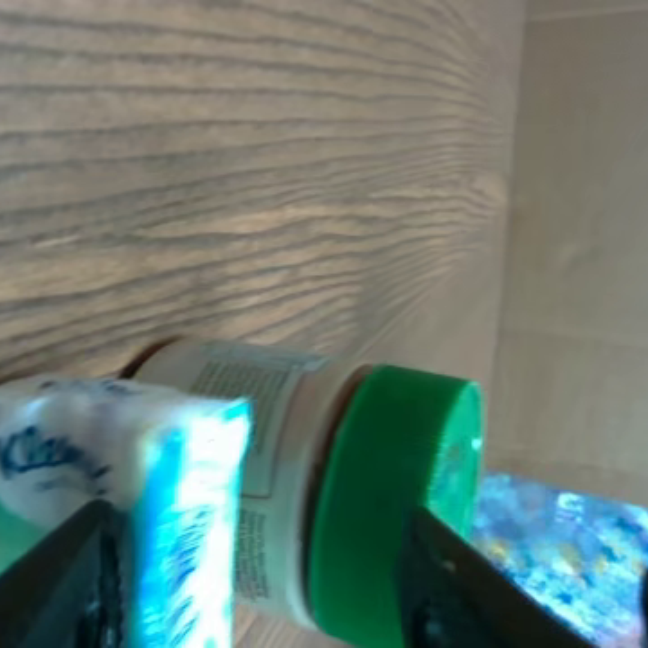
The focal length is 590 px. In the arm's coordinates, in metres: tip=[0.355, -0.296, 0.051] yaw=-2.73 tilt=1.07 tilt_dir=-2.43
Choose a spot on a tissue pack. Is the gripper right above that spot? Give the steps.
Tissue pack: pixel (132, 486)
Going straight down, the gripper lands at: (208, 517)
Gap right in the picture ≈ -0.012 m
Gap up in the picture ≈ 0.010 m
Picture right, in the arm's axes = (cos(yaw), sin(yaw)) = (cos(-2.73), sin(-2.73)) = (-0.916, -0.400)
Picture up, in the arm's axes = (-sin(yaw), cos(yaw)) = (0.400, -0.916)
Move = gap right × picture right + gap up × picture up = -0.012 × (-0.916, -0.400) + 0.010 × (0.400, -0.916) = (0.015, -0.004) m
Target = tip + move = (0.355, -0.296) + (0.015, -0.004) = (0.370, -0.300) m
Distance to move = √(0.015² + (-0.004)²) = 0.016 m
Lined up (within 0.02 m)? 0.016 < 0.02, so yes
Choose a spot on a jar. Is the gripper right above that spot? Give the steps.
Jar: pixel (375, 495)
Going straight down, the gripper lands at: (208, 517)
Gap right in the picture ≈ 0.029 m
Gap up in the picture ≈ -0.004 m
Picture right, in the arm's axes = (cos(yaw), sin(yaw)) = (cos(-2.73), sin(-2.73)) = (-0.916, -0.400)
Picture up, in the arm's axes = (-sin(yaw), cos(yaw)) = (0.400, -0.916)
Move = gap right × picture right + gap up × picture up = 0.029 × (-0.916, -0.400) + (-0.004) × (0.400, -0.916) = (-0.028, -0.008) m
Target = tip + move = (0.355, -0.296) + (-0.028, -0.008) = (0.327, -0.304) m
Distance to move = √((-0.028)² + (-0.008)²) = 0.029 m
Lined up (within 0.02 m)? 0.029 ≥ 0.02, so no
